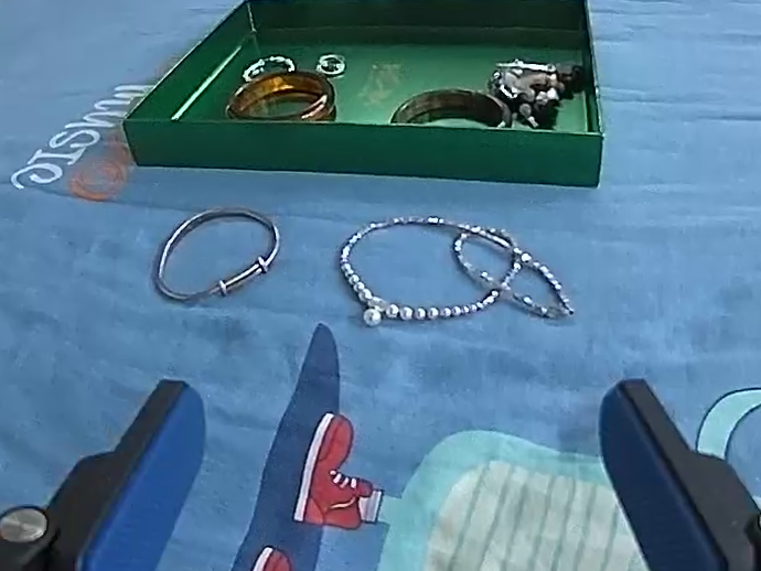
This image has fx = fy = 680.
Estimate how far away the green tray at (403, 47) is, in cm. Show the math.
True size ≈ 31.2 cm
Edges: (170, 72), (595, 92)
Size in pixels = √((595 - 170)² + (92 - 72)²) = 425 px
Distance from the camera = focal length · true size / size in pixels = 680 · 31.2 / 425 = 49.9 cm
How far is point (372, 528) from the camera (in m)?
0.23
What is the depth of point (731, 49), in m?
0.51
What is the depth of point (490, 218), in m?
0.36
